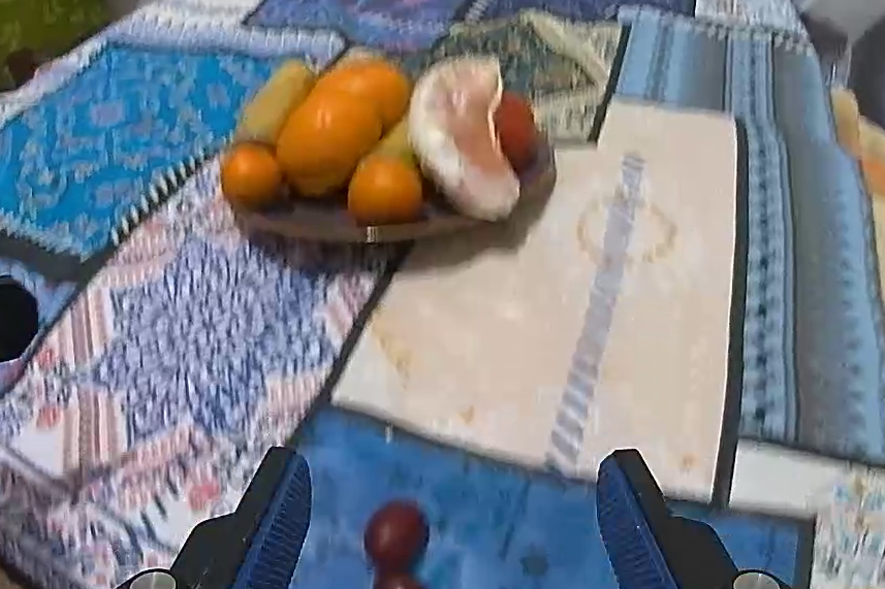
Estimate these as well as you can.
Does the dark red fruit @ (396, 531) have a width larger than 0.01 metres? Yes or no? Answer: Yes
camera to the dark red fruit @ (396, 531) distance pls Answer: I'd say 0.212 metres.
